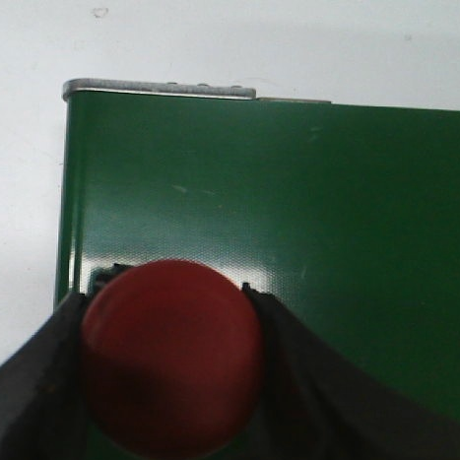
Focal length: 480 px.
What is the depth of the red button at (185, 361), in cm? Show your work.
Actual size ≈ 3.8 cm
Endpoints: (81, 361), (262, 361)
Apparent size = 262 - 81 = 181 px
Distance from the camera = focal length · actual size / apparent size = 480 · 3.8 / 181 = 10.1 cm
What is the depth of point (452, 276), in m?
0.197
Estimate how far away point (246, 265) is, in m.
0.194
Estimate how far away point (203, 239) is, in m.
0.195
